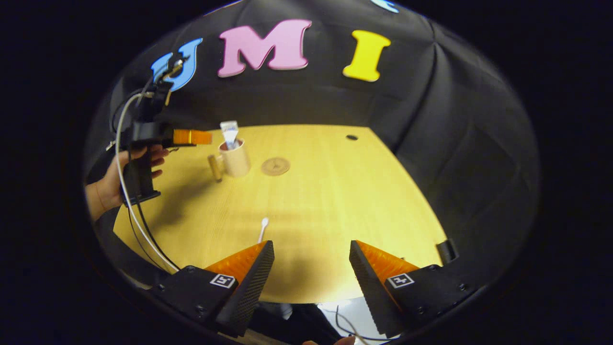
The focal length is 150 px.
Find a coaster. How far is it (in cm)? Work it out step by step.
Pixel: (275, 166)
Endpoints: (261, 166), (290, 166)
Apparent span = 290 − 261 = 29 px
True span ≈ 9.1 cm
Depth = focal length × true span ÷ apparent span = 150 × 9.1 ÷ 29 = 47.1 cm
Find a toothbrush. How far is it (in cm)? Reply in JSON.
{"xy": [263, 226], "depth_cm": 30.6}
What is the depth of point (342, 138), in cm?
60.1
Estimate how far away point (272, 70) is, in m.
0.446
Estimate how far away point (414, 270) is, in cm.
6.5
